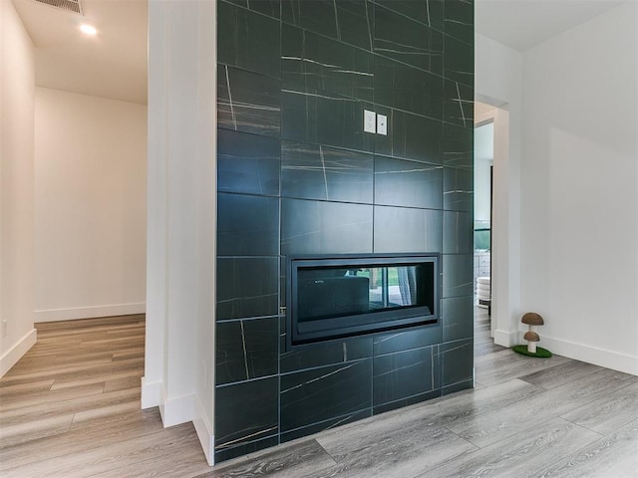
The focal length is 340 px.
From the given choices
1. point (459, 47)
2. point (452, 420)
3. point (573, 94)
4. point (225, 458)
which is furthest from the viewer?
point (573, 94)

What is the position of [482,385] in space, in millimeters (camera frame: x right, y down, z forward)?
(1160, 1040, 2404)

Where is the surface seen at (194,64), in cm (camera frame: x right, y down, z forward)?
(-71, -101, 196)

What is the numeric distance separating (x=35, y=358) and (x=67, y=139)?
2789 millimetres

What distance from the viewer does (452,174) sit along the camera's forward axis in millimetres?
2334

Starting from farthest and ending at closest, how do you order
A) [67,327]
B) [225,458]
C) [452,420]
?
[67,327]
[452,420]
[225,458]

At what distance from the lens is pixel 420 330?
2.16 metres

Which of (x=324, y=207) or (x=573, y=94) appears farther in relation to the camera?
(x=573, y=94)

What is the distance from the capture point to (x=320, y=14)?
1828mm

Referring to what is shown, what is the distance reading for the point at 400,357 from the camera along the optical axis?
6.84 ft

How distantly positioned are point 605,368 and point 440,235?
188cm

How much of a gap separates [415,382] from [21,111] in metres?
3.85

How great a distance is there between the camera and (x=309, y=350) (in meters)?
1.79

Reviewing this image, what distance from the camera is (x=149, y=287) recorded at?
2.06 metres

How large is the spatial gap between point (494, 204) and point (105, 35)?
404 centimetres

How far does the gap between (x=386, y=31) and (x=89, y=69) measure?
342cm

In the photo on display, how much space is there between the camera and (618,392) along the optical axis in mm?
2297

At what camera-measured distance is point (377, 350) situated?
6.57ft

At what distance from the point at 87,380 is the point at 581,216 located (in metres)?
4.12

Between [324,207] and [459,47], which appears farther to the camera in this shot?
[459,47]

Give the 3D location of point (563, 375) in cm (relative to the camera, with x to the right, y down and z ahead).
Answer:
(186, 104, 259)

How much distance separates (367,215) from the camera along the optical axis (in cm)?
198

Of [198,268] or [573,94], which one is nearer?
[198,268]
